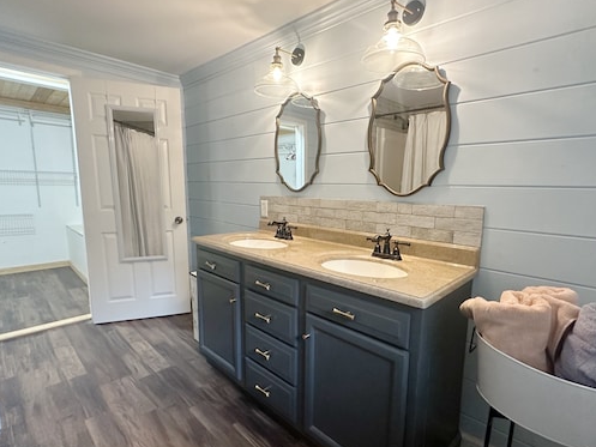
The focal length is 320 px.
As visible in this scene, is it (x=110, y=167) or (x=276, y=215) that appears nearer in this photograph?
(x=276, y=215)

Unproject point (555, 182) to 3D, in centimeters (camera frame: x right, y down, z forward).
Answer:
(99, -15, 114)

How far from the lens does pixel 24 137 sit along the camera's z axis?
15.7ft

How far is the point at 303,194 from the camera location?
216 centimetres

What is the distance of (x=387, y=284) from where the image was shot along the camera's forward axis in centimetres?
111

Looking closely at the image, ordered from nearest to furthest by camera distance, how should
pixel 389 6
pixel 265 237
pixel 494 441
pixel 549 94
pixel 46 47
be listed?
pixel 549 94
pixel 494 441
pixel 389 6
pixel 265 237
pixel 46 47

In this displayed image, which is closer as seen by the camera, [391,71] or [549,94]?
[549,94]

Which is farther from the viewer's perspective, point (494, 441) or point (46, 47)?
point (46, 47)

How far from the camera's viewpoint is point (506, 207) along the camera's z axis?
1.27 m

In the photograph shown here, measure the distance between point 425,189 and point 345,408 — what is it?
106 cm

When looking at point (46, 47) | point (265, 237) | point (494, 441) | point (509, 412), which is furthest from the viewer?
point (46, 47)

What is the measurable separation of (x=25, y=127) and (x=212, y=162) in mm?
3591

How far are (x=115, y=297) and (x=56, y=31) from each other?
2.09m

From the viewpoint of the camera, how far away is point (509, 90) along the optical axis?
4.06ft

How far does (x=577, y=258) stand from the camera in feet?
3.61

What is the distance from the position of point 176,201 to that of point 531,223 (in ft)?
9.31

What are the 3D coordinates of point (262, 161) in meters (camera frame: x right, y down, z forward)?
(-0.26, -0.47, 2.48)

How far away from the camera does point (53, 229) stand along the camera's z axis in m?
5.06

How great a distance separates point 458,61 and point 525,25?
26cm

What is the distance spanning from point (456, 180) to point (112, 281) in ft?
9.53

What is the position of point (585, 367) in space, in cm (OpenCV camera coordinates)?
(72, 36, 72)

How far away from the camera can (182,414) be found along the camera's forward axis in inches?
69.1

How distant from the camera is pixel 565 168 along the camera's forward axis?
1.11 meters
